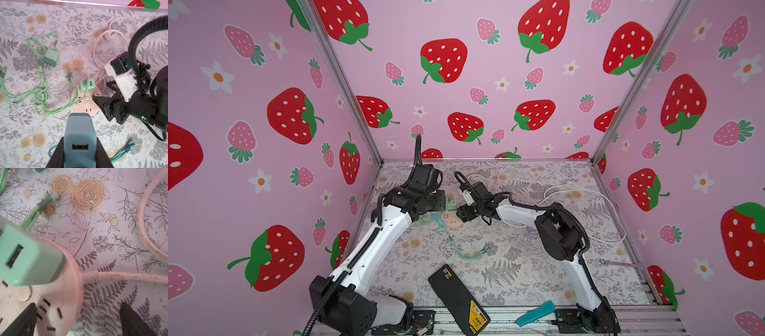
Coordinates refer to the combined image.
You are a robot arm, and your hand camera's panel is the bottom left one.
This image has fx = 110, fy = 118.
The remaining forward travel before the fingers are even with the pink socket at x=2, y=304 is 0.006 m.
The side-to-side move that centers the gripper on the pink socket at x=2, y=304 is 0.066 m to the left.
